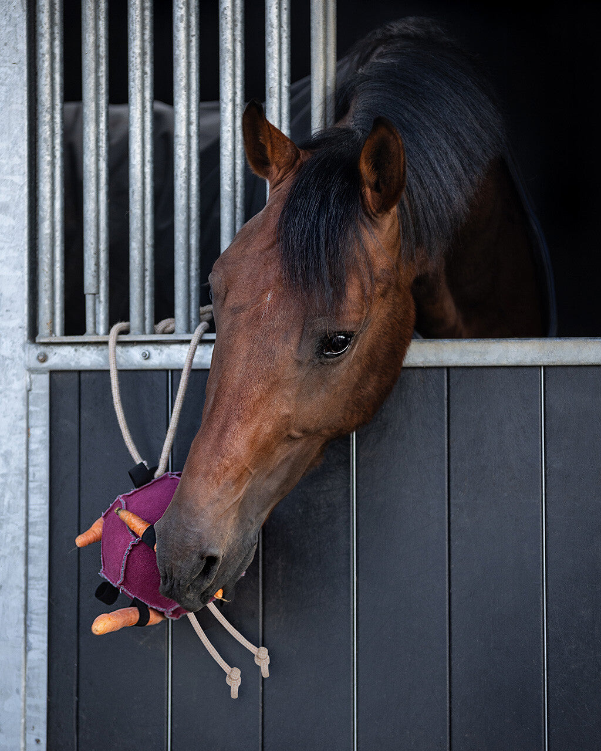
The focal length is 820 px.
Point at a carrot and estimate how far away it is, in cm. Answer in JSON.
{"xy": [122, 619], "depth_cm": 114.8}
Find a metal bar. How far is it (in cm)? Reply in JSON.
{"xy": [58, 166], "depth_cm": 147.9}
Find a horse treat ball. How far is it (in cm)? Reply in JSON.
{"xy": [142, 568], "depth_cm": 115.9}
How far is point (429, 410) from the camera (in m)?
1.387
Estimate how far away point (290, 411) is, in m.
1.102
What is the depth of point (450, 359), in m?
1.373
